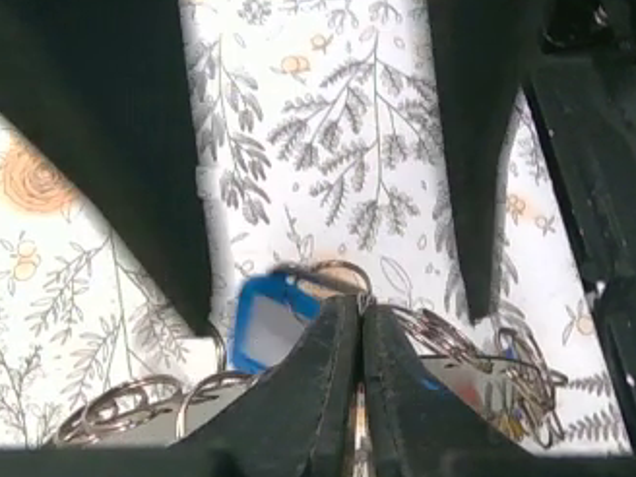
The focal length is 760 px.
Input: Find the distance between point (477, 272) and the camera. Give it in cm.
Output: 12.2 centimeters.
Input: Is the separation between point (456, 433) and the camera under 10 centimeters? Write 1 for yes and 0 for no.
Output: 1
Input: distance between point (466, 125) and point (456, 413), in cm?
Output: 3.9 centimeters.
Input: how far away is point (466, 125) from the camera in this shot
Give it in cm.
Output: 10.3 centimeters.
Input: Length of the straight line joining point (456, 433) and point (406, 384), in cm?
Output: 1.7 centimeters.
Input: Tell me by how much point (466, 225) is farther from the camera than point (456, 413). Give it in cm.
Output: 2.7 centimeters.
